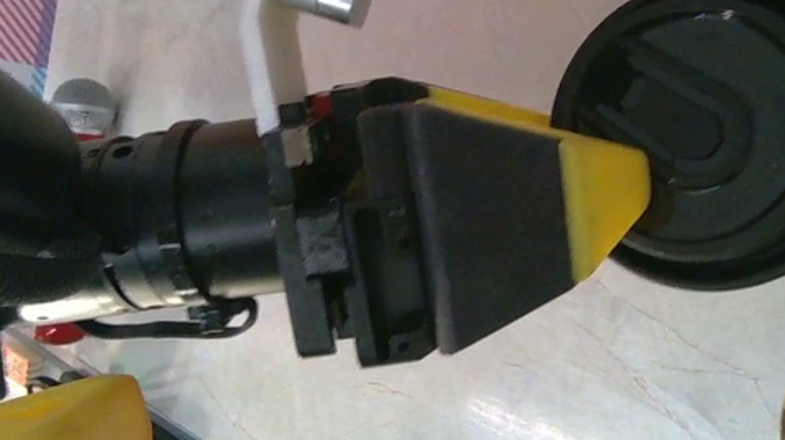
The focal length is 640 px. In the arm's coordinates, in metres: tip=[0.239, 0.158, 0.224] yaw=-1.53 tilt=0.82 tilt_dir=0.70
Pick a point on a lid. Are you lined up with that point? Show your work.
Lid: at (738, 139)
Spot straight below the gripper: (740, 311)
Gap right in the picture ≈ 0.024 m
Gap up in the picture ≈ 0.051 m
Picture right, in the arm's axes = (cos(yaw), sin(yaw)) = (cos(-1.53), sin(-1.53)) = (0.041, -0.999)
Picture up, in the arm's axes = (-sin(yaw), cos(yaw)) = (0.999, 0.041)
Move = gap right × picture right + gap up × picture up = 0.024 × (0.041, -0.999) + 0.051 × (0.999, 0.041) = (0.052, -0.022) m
Goal = tip + move = (0.239, 0.158) + (0.052, -0.022) = (0.291, 0.136) m
Length of the move = √(0.052² + (-0.022)²) = 0.056 m
Lined up (within 0.02 m)? 0.056 ≥ 0.02, so no
